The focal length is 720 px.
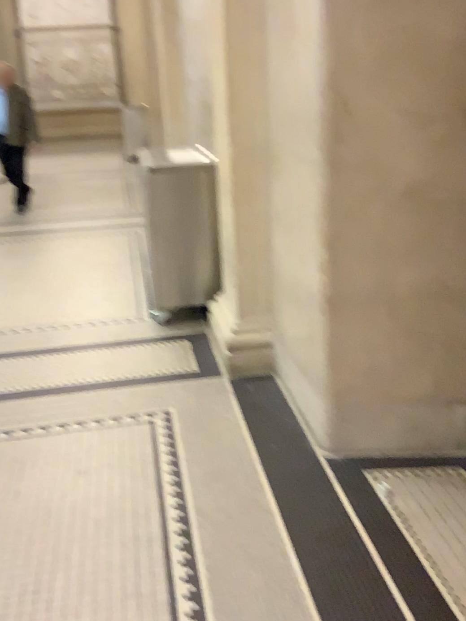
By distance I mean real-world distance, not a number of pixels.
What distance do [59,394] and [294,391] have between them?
1.22 m

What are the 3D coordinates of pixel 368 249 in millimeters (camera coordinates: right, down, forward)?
(509, -227, 2676)

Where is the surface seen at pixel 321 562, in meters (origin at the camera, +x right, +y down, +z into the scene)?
(0.28, 0.81, 2.31)

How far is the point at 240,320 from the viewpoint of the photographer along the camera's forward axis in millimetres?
3885

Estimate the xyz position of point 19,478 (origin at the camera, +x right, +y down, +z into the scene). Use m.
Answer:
(-0.86, 0.67, 2.90)

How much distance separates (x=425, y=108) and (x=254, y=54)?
1158mm

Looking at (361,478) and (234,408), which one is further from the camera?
(234,408)

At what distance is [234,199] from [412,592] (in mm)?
2273

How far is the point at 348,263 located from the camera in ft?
8.84

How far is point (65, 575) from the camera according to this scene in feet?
7.59

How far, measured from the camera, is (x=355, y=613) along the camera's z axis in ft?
6.85

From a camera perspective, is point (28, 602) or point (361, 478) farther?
point (361, 478)

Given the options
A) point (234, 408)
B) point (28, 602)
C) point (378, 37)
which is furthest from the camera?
point (234, 408)

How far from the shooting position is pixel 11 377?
12.9 feet

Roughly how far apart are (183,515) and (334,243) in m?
1.14

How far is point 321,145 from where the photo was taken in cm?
260

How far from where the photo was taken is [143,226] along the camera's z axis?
14.4 ft

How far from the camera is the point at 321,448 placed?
299cm

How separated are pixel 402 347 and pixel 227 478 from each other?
86 centimetres

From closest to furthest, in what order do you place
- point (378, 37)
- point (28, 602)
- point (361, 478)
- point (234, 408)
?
point (28, 602), point (378, 37), point (361, 478), point (234, 408)

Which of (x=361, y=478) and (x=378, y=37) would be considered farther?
(x=361, y=478)

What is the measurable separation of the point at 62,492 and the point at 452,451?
1.56 metres

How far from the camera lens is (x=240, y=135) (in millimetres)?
3647
